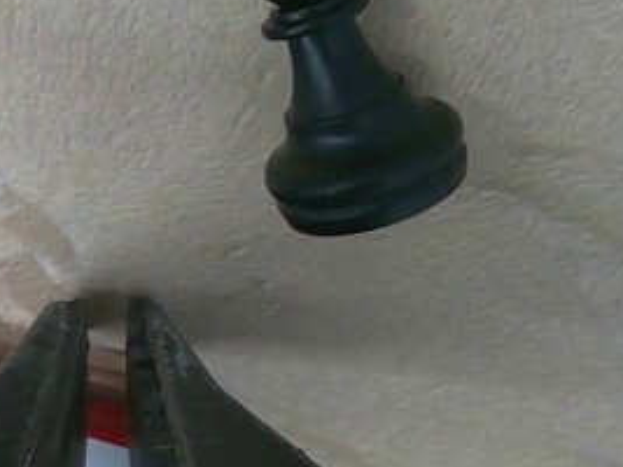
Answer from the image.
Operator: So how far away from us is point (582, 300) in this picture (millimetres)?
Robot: Roughly 136 millimetres from the viewpoint.
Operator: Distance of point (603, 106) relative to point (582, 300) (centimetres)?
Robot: Approximately 2.9 centimetres.
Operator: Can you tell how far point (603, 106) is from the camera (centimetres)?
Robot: The camera is 11.7 centimetres from point (603, 106).
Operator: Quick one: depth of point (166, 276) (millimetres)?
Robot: Depth: 142 millimetres.
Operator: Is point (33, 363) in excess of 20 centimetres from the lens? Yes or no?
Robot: No.
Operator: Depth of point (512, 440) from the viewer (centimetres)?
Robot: Around 15.5 centimetres.
